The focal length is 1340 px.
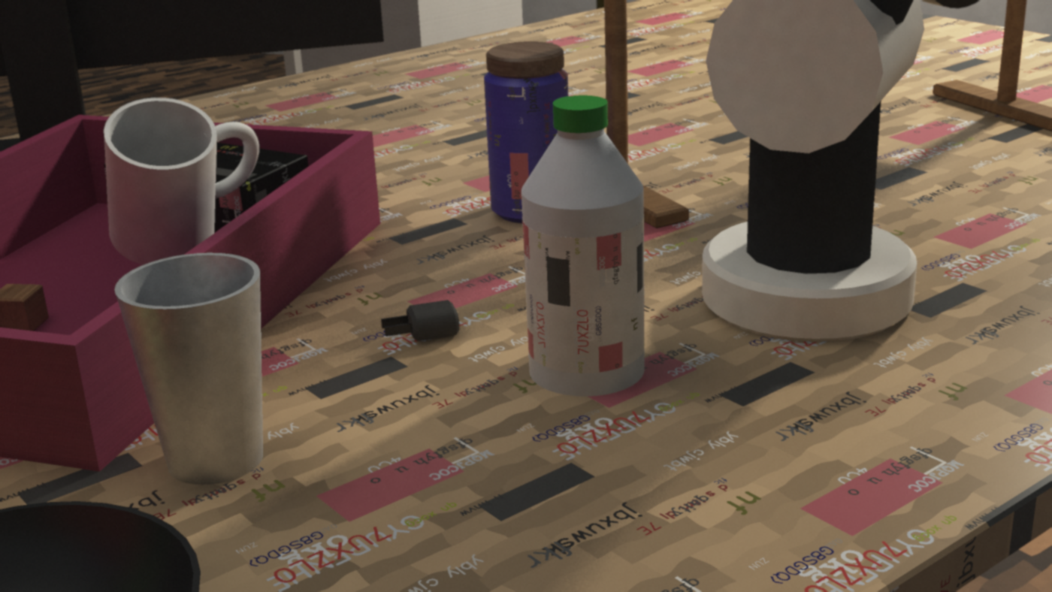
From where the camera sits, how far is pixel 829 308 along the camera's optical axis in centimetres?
81.4

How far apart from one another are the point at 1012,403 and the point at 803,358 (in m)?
0.12

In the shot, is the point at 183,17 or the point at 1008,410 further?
the point at 183,17

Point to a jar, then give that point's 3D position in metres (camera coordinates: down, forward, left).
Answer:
(520, 116), at (-0.133, 0.995, 0.004)

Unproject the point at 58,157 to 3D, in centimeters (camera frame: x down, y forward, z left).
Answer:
(-10.9, 105.7, 36.8)

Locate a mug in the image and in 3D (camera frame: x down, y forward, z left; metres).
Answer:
(171,194), at (-0.064, 0.843, 0.222)

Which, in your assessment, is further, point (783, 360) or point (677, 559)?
point (783, 360)

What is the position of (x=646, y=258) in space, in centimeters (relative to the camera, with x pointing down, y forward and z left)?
(-2.7, 96.1, -8.6)

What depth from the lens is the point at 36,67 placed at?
1.14m

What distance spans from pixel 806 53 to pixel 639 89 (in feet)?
2.04

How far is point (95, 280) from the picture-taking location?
957 mm

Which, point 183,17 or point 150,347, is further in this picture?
point 183,17

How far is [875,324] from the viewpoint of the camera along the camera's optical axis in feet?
2.71

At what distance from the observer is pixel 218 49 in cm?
119.7

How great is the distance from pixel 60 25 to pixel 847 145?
2.251ft

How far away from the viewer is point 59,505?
61.6 cm

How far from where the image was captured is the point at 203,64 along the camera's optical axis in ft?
13.63

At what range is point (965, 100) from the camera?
4.188ft

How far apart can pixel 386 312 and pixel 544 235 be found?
188mm
